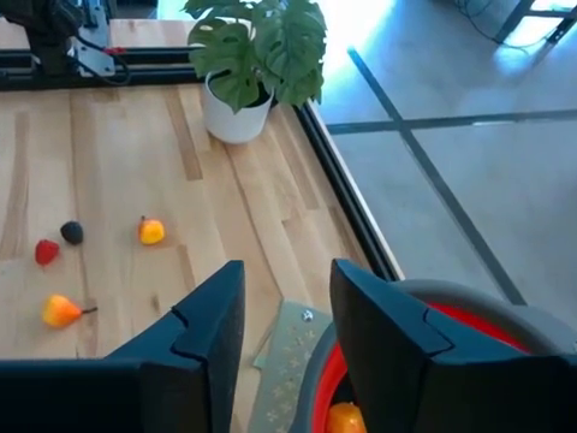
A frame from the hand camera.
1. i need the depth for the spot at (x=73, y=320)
39 centimeters
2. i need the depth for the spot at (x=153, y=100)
60 centimeters
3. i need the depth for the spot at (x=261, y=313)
45 centimeters
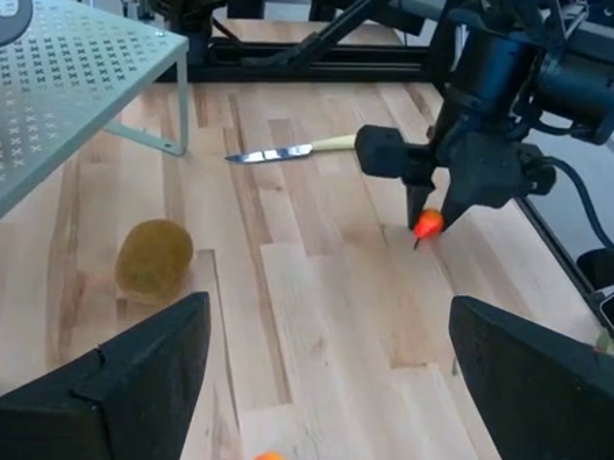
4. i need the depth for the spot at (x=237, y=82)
60 centimeters
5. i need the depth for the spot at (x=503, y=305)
43 centimeters
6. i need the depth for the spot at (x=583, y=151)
205 centimeters
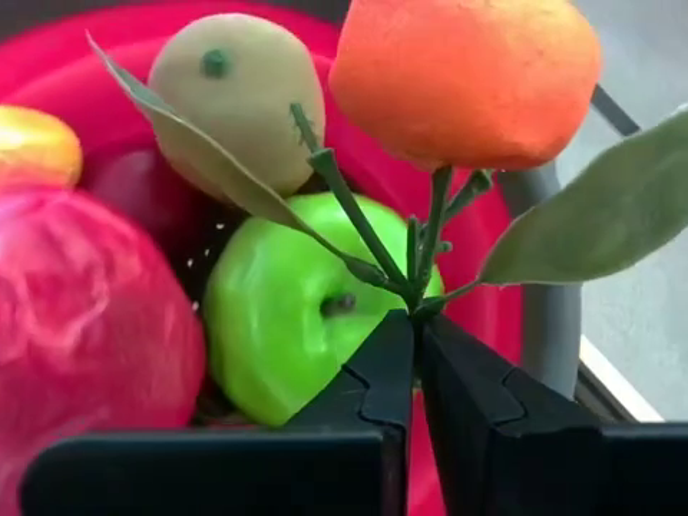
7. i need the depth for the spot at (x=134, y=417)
10 centimeters
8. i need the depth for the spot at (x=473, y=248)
15 centimeters
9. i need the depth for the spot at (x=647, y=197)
8 centimeters
